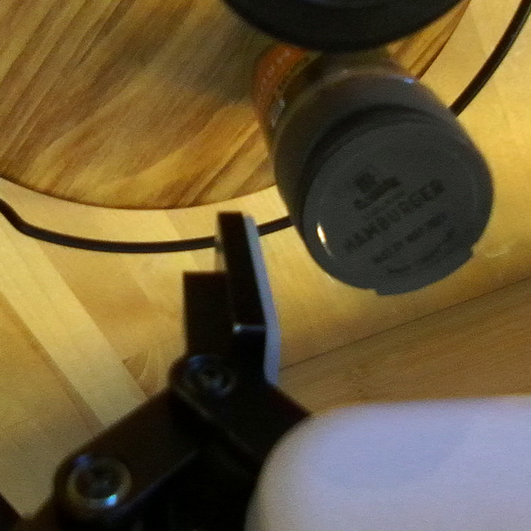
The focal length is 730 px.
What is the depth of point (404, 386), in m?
0.313
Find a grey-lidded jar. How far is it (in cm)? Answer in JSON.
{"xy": [382, 175], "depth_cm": 15.1}
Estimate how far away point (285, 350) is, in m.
0.348
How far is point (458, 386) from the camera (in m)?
0.300
